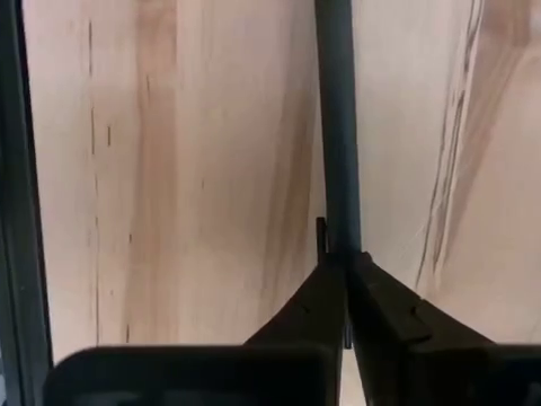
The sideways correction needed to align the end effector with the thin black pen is 0.2 in to the left.
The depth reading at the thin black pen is 3.8 in.
